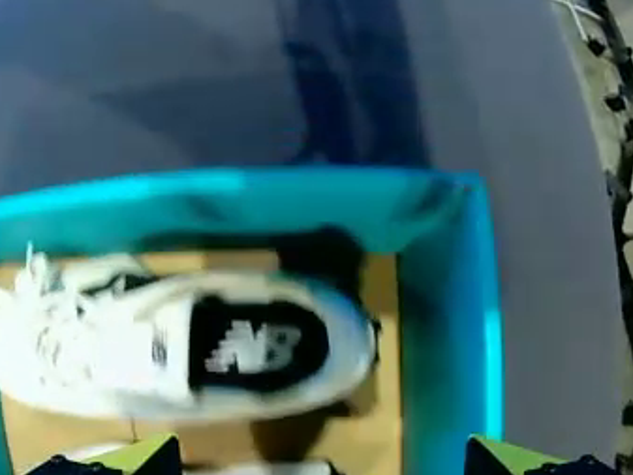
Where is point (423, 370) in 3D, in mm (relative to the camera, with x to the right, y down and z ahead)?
(67, 83, 233)

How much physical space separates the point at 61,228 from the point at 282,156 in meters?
0.177

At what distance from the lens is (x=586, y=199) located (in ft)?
1.066

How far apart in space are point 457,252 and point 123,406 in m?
0.192

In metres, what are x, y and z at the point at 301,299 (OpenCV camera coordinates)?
(-0.007, 0.030, 0.191)

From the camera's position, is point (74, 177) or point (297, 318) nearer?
point (297, 318)

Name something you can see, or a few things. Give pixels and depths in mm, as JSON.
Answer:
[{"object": "shoebox", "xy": [470, 395], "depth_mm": 164}]

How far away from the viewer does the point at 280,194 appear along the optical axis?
17.2 cm

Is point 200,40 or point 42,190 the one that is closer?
point 42,190

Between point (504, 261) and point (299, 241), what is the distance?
173 mm

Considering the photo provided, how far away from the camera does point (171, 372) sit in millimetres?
169

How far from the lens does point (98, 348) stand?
184mm

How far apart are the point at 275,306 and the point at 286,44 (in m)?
0.240

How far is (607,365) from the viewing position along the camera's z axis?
0.293 meters

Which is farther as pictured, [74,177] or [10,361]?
[74,177]

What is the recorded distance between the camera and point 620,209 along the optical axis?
3.527 feet

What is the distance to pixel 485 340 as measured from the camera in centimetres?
15.3

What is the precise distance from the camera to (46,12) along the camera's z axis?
0.338m
